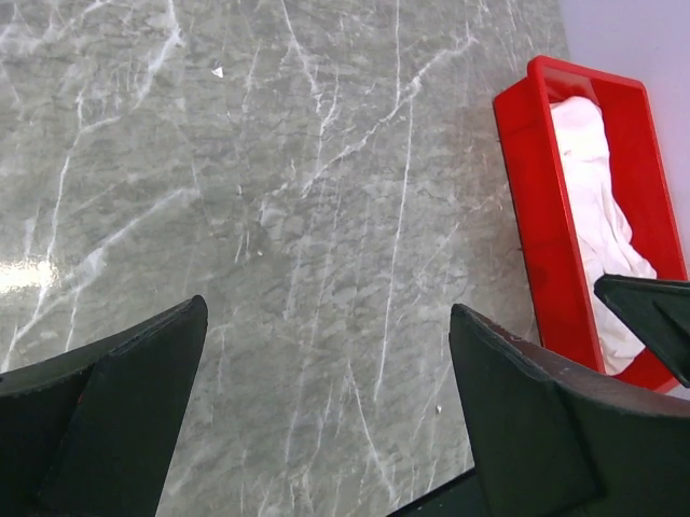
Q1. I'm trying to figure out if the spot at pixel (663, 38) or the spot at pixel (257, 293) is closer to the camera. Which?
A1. The spot at pixel (257, 293)

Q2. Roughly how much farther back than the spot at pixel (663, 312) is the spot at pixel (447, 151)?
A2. 22.1 cm

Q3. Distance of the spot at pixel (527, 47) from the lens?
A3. 62.3 cm

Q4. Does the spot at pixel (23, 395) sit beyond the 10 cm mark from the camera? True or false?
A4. False

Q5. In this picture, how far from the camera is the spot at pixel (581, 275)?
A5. 47.1 cm

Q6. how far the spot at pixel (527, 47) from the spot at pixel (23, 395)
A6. 72.9 cm

